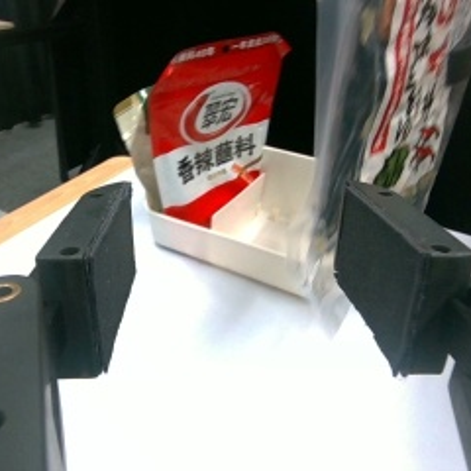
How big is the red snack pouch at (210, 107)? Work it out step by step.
Real size ~ 18.1 cm
Opposite edges: (183, 219), (228, 40)
Size in pixels = sqrt((228 - 183)**2 + (219 - 40)**2) = 185 px
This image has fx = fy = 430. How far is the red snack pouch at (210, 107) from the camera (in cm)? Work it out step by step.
Depth = focal length * real size / size in pixels = 430 * 18.1 / 185 = 42.1 cm
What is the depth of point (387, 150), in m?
0.232
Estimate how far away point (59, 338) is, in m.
0.079
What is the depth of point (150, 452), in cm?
29.3
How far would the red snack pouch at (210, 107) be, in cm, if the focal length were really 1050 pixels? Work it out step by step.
Depth = focal length * real size / size in pixels = 1050 * 18.1 / 185 = 102.7 cm
